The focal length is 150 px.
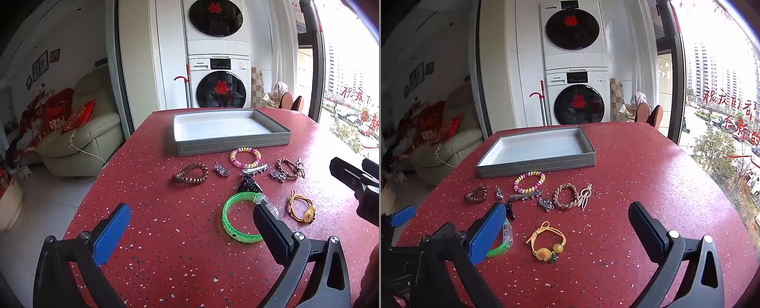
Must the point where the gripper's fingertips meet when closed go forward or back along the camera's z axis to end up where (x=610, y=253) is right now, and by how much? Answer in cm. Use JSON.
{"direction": "forward", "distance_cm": 2.8}

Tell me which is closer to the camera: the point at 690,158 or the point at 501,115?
the point at 690,158

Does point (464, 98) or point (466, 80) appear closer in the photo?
point (464, 98)

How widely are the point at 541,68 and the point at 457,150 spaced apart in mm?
1050

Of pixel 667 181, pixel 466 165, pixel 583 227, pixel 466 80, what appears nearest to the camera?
pixel 583 227

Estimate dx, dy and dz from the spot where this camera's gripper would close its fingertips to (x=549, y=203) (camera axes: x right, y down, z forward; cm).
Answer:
(-2.9, 3.1, 10.3)

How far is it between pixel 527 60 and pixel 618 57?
944 millimetres

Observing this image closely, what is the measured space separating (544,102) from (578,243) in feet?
3.889

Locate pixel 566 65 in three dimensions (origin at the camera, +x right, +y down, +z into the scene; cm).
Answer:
(0.5, -90.0, 114.7)

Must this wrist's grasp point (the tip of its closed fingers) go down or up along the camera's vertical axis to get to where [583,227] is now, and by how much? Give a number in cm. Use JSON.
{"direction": "down", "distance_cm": 6.1}

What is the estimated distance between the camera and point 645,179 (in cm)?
27.8

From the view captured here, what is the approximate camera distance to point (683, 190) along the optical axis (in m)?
0.226

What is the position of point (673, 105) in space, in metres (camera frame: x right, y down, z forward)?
(0.860, -0.451, 0.877)

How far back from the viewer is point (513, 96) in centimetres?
110.9

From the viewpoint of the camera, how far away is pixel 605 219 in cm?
20.7

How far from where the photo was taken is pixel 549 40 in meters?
1.014

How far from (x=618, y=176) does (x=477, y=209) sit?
299mm

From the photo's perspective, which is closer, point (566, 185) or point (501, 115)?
point (566, 185)

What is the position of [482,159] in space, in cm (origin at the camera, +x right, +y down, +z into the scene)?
(-22.5, -0.7, 34.3)

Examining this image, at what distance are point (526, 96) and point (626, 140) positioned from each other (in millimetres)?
1223

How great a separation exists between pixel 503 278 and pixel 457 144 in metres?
1.128

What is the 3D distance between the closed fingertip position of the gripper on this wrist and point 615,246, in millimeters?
107

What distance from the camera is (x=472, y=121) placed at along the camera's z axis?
127.3 cm

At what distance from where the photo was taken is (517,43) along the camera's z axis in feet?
3.395

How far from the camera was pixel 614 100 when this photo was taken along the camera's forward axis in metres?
1.356

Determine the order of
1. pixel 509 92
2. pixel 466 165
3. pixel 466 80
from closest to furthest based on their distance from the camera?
pixel 466 165, pixel 509 92, pixel 466 80

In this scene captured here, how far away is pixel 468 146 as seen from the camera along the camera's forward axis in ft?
3.426
